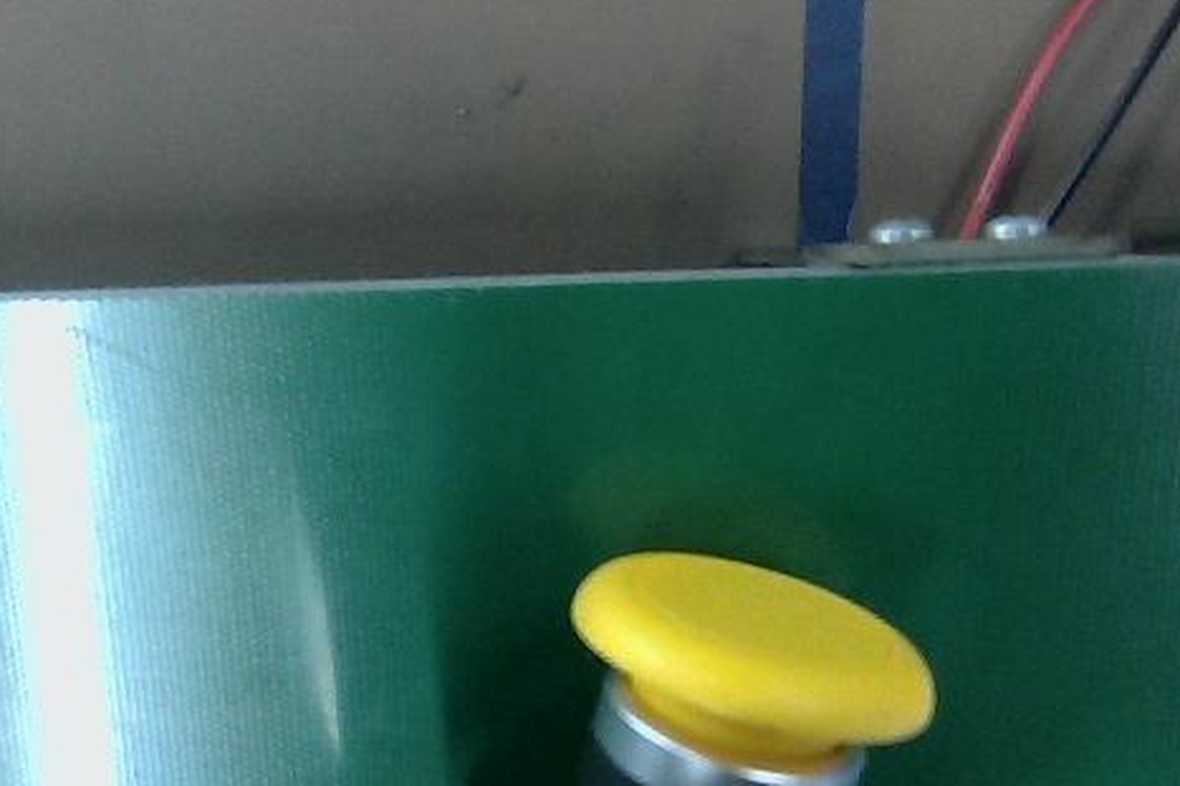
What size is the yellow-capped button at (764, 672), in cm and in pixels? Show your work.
True size: about 4.3 cm
Opposite edges: (573, 608), (926, 726)
Apparent size = sqrt((926 - 573)^2 + (726 - 608)^2) = 372 px
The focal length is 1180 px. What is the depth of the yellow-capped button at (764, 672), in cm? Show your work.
Depth = focal length * true size / apparent size = 1180 * 4.3 / 372 = 13.6 cm
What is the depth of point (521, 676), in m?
0.154
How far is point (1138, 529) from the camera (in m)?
0.150
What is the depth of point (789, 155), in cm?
20.9
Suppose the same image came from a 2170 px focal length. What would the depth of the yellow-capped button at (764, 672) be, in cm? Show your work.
Depth = focal length * true size / apparent size = 2170 * 4.3 / 372 = 25.1 cm
